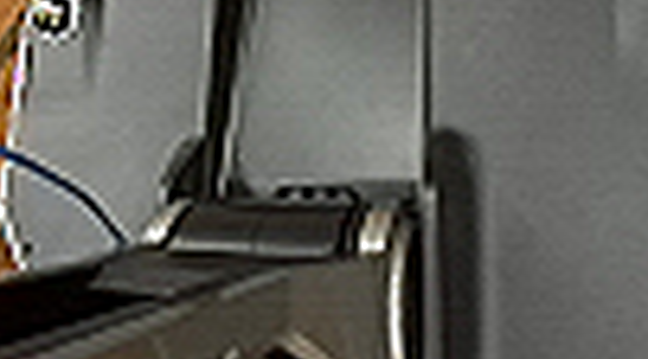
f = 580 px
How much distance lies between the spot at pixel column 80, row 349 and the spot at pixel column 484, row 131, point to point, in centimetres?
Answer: Straight-line distance, the spot at pixel column 80, row 349 to the spot at pixel column 484, row 131: 31.4 cm.
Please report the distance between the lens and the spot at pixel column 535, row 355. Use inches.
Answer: The spot at pixel column 535, row 355 is at a depth of 15.3 in.
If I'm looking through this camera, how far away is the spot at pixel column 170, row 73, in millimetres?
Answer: Relative to the camera, the spot at pixel column 170, row 73 sits at a depth of 497 mm.
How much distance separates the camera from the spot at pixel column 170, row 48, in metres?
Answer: The spot at pixel column 170, row 48 is at a depth of 0.499 m.
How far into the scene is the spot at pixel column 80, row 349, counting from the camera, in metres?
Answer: The spot at pixel column 80, row 349 appears at a camera distance of 0.159 m.
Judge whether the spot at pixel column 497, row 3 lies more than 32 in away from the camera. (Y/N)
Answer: N
